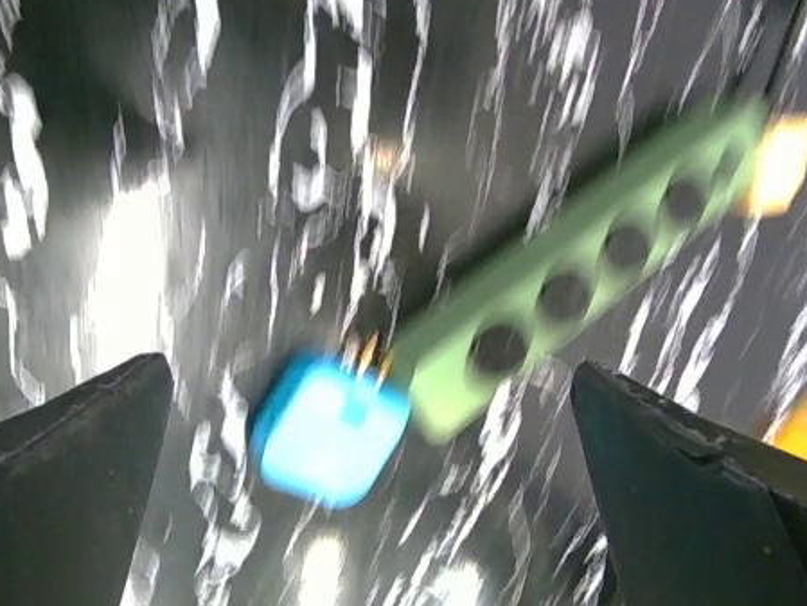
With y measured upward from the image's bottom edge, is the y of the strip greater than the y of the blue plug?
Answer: Yes
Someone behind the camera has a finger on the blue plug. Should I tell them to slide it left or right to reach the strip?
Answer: Right
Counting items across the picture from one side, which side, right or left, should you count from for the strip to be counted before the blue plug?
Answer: Right
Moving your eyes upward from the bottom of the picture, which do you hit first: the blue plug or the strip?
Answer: The blue plug
